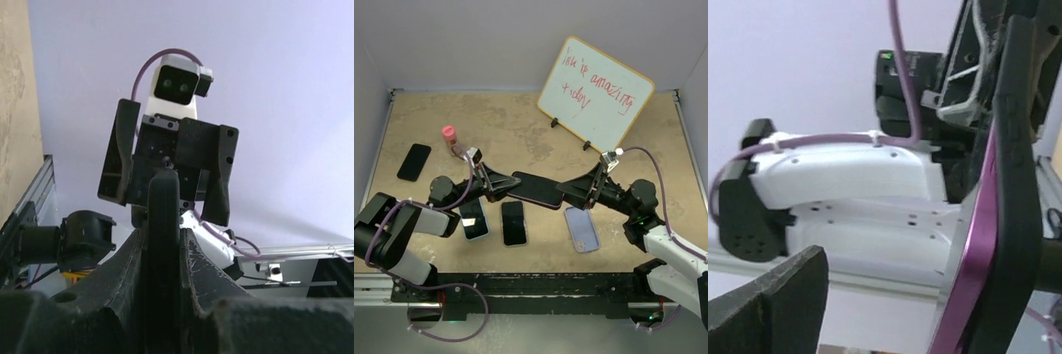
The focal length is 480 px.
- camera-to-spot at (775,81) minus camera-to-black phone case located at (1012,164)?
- 65.2 centimetres
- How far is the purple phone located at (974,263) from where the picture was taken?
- 12.4 centimetres
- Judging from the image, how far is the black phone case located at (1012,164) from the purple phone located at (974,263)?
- 3.1 centimetres
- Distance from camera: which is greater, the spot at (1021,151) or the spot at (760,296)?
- The spot at (1021,151)
